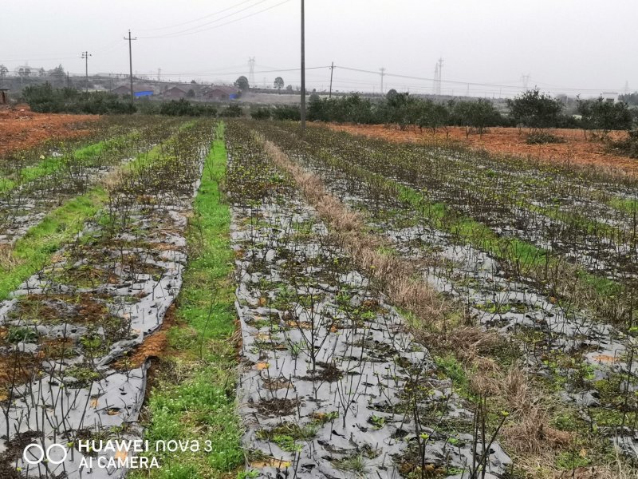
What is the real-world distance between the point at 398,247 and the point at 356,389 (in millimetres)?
4038

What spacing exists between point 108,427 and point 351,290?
10.1ft

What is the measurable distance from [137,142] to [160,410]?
55.9 ft

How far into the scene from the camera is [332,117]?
4044cm

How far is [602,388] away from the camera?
416cm

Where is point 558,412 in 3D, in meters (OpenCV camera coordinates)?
(1.69, 1.22, 3.80)

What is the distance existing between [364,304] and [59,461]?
3178 millimetres

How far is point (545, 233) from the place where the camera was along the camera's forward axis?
855 centimetres

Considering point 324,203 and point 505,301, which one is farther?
point 324,203

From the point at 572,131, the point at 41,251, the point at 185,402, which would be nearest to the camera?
the point at 185,402

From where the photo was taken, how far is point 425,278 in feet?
21.2

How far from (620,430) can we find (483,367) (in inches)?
43.6

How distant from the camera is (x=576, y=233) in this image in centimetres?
812

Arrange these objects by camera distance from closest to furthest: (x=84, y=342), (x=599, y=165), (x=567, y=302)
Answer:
(x=84, y=342)
(x=567, y=302)
(x=599, y=165)

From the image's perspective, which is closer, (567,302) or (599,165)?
(567,302)

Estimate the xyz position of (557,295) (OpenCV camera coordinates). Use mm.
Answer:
(2620, 617, 5918)

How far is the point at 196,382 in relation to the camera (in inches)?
158

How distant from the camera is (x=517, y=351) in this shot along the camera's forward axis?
474 cm

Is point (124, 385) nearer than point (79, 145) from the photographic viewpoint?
Yes

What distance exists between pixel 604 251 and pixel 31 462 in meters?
7.42

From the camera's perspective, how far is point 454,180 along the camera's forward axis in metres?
13.3

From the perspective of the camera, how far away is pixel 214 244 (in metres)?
7.52

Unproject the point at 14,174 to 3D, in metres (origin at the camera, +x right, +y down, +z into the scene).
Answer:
(-6.66, -1.42, 11.81)
